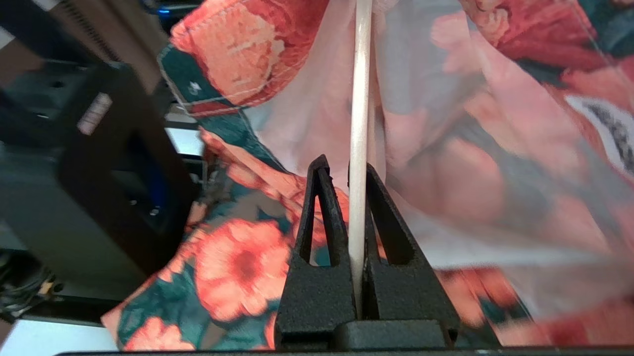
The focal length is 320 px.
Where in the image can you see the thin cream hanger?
(359, 124)

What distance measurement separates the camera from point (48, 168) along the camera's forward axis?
8.92 inches

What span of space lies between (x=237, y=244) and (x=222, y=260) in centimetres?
2.2

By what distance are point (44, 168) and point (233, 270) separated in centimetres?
17.7

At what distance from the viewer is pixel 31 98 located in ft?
0.77

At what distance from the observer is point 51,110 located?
0.23 meters

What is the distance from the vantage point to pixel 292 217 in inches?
13.35

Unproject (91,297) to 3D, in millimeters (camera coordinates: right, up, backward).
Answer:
(-280, -146, -392)

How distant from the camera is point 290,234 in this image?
1.091 feet

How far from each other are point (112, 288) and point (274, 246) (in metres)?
0.23

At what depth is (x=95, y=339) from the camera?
35.6cm

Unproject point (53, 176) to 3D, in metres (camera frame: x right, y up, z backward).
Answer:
(-0.191, 0.002, -0.228)

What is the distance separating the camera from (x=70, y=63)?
26.4 cm

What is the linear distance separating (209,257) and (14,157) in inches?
6.81

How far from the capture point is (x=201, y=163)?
1.728ft
